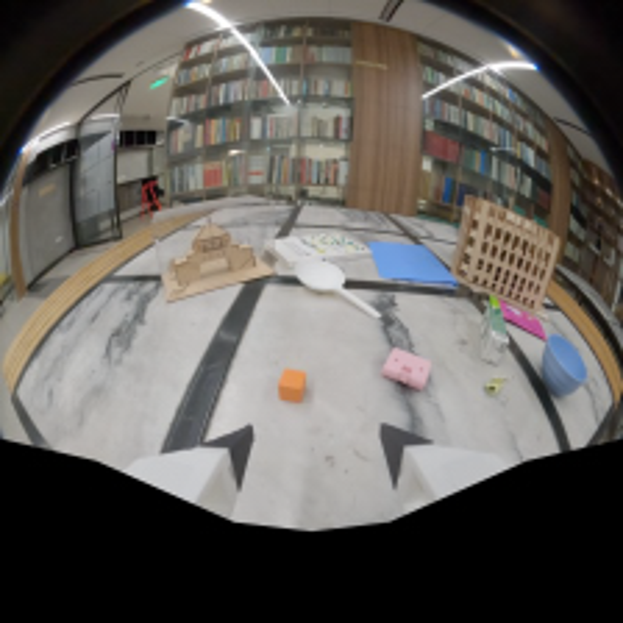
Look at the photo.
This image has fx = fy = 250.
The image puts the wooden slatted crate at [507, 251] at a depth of 512 mm.
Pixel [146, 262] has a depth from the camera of 687 mm.
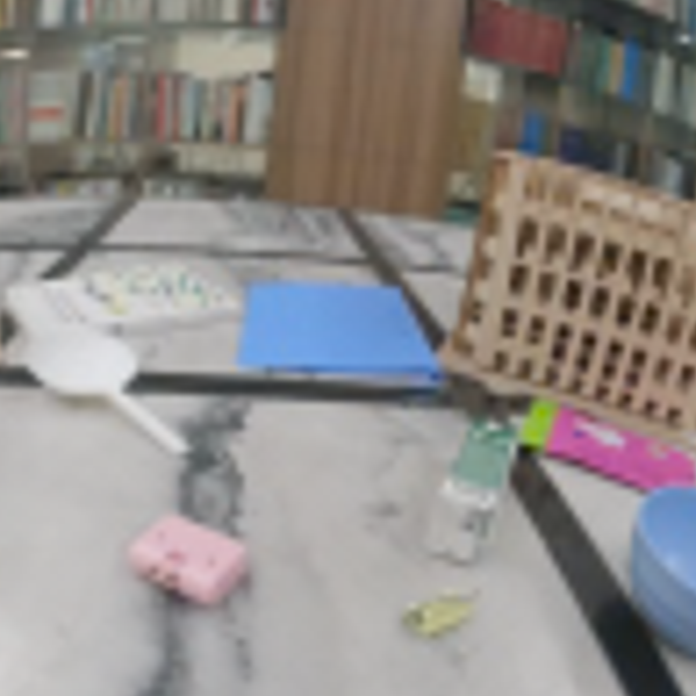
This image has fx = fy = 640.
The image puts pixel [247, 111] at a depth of 2237 mm.
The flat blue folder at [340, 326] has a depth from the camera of 837 mm.
